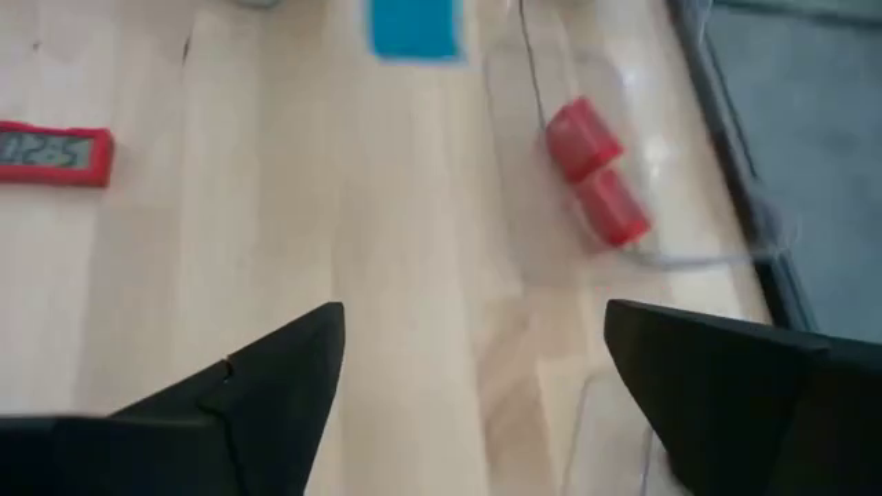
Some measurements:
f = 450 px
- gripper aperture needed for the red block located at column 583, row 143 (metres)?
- 0.049 metres.
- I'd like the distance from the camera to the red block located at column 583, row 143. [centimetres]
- 34.9 centimetres.
